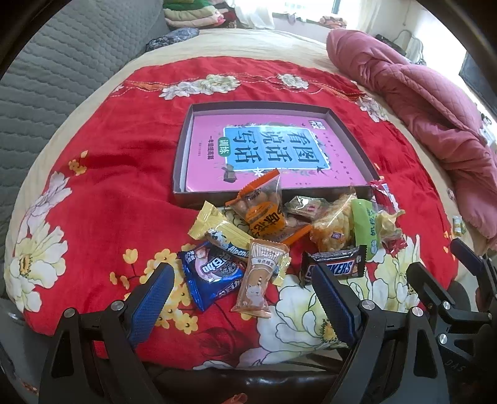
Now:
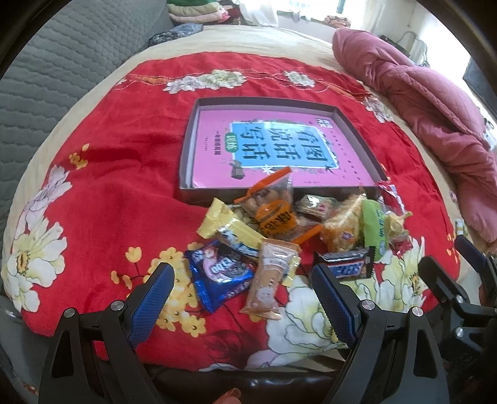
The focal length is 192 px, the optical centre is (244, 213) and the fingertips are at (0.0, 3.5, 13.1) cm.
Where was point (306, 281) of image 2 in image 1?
[296, 281]
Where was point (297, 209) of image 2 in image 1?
[286, 210]
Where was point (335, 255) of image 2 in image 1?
[324, 255]
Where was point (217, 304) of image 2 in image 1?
[208, 302]
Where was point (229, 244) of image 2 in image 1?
[219, 244]
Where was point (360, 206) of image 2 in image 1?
[350, 206]
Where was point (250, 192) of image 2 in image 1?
[240, 194]
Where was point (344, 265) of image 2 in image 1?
[335, 264]
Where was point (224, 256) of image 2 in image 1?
[215, 256]
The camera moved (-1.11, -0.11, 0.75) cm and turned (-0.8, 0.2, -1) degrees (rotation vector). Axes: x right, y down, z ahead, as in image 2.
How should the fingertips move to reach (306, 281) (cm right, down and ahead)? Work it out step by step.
In image 1: (296, 281)
Lens distortion: too large to triangulate
Depth ≈ 19.2 cm
Right of the camera ≈ 6.7 cm
Down from the camera ≈ 7.4 cm
Offset = (right, down, depth) − fingertips = (6.7, 7.4, 19.2) − (0.0, 3.5, 13.1) = (6.7, 3.9, 6.1) cm
Between the fingers? no
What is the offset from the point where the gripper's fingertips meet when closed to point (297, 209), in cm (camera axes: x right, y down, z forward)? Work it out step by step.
In image 1: (286, 210)
Lens distortion: small
With the camera's turn undone = (286, 210) rotated by (0.8, -0.2, 1) degrees = (285, 208)
Disparity in x = 285 − 297 = -12 px
Pixels from centre = 285 − 244 = 41 px
Depth = (focal length × move right − pixels from centre × move ahead) ÷ disparity = (192 × (-1.11) − 41 × 0.75) ÷ (-12) = (-213.12 − 30.75) ÷ (-12) = -243.87 ÷ (-12) = 20.3 cm
Right of the camera = (x − centre x) × depth ÷ focal length = (297 − 244) × 20.3 ÷ 192 = 5.6 cm
Down from the camera = (y − centre y) × depth ÷ focal length = (209 − 213) × 20.3 ÷ 192 = -0.4 cm
Offset = (right, down, depth) − fingertips = (5.6, -0.4, 20.3) − (0.0, 3.5, 13.1) = (5.6, -3.9, 7.2) cm
Between the fingers? no
